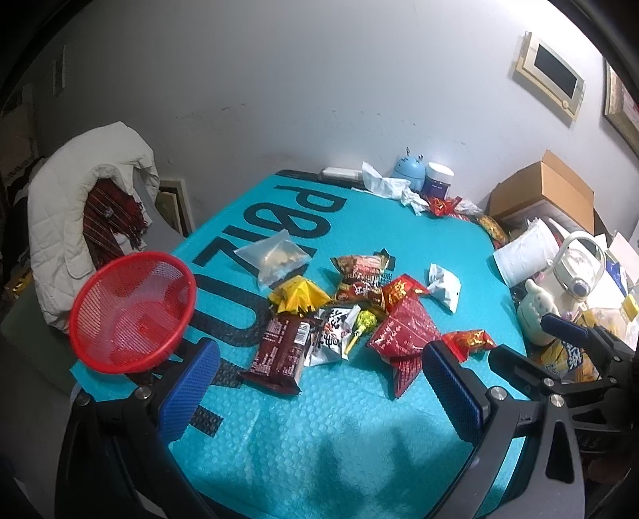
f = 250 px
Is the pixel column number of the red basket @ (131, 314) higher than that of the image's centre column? no
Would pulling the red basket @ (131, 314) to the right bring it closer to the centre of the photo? yes
